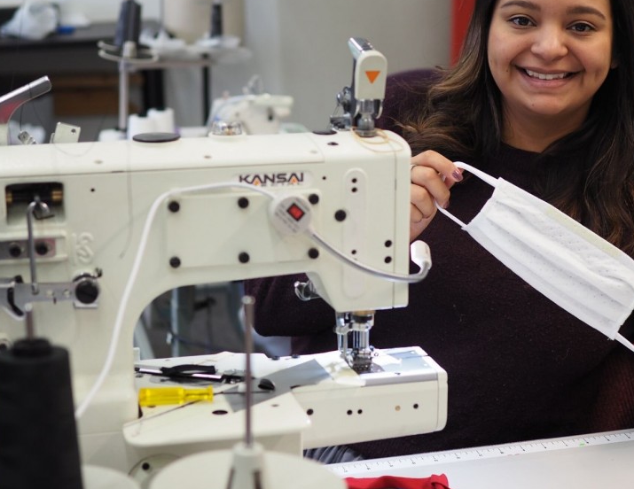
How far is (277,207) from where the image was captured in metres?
1.22

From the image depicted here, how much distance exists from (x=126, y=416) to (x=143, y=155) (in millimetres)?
305

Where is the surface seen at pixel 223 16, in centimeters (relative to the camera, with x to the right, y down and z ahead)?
(-39, -94, 431)

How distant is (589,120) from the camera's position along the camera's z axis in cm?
187

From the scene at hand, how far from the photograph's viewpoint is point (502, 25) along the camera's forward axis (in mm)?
1778

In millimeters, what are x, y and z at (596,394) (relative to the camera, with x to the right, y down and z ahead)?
(486, 261, 1822)

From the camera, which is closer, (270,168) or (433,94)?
(270,168)

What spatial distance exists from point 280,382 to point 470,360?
0.56 metres

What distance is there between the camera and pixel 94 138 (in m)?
3.75

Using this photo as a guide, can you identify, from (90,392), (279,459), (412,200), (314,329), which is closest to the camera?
(279,459)

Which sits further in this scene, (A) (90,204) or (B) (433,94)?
(B) (433,94)

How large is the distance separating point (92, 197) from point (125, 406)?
0.25m

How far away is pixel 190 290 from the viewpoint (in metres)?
3.46

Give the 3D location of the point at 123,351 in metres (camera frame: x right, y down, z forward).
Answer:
(-0.23, 0.13, 1.23)

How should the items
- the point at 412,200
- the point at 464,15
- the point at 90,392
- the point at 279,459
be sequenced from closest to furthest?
the point at 279,459 → the point at 90,392 → the point at 412,200 → the point at 464,15

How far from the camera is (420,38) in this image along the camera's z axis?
521 centimetres

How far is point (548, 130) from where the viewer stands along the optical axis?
1.89 meters

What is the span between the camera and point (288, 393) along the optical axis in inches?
50.8

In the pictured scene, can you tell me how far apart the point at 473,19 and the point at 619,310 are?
0.66m

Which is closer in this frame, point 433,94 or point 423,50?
point 433,94

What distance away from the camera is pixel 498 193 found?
1.49 meters

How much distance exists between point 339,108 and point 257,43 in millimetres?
3904

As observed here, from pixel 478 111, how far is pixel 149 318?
2.19 meters
